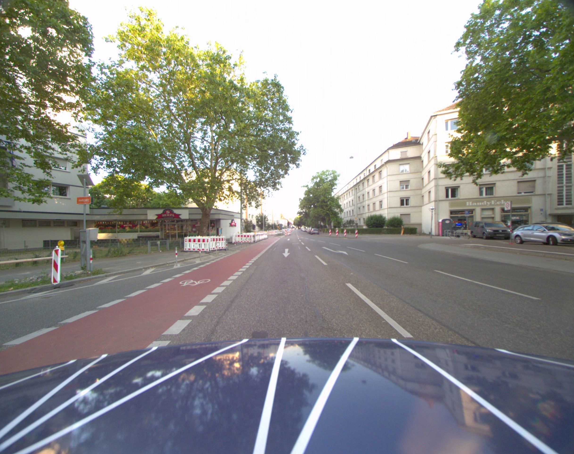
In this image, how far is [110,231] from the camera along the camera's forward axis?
2427 centimetres

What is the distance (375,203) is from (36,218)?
167 feet

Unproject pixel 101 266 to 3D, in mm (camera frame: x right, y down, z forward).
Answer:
(-9022, 1922, 10245)

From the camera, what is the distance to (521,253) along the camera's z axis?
1152 cm

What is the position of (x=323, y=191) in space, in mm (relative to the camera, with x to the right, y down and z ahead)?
(8921, -8672, 53057)

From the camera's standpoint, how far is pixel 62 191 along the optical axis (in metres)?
24.8

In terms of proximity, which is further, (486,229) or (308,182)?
(308,182)

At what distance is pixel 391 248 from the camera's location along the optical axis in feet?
51.0

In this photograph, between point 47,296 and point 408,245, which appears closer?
point 47,296

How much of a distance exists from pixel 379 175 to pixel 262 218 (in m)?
31.9

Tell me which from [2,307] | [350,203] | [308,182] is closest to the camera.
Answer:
[2,307]

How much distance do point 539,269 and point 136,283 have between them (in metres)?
15.0

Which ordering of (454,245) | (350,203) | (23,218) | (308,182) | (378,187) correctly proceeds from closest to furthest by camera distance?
(454,245) → (23,218) → (378,187) → (308,182) → (350,203)

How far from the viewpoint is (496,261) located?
32.7 feet

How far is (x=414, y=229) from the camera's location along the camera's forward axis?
3087 cm

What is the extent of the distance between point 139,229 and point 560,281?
31439mm

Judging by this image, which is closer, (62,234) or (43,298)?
(43,298)

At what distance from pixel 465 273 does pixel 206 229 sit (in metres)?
20.8

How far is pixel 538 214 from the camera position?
2564cm

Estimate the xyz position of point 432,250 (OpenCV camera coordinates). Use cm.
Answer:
(952, 156, 1416)

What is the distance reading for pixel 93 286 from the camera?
7.01 meters

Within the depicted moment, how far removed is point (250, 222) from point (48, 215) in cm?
3571

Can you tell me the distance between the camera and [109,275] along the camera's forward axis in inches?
332
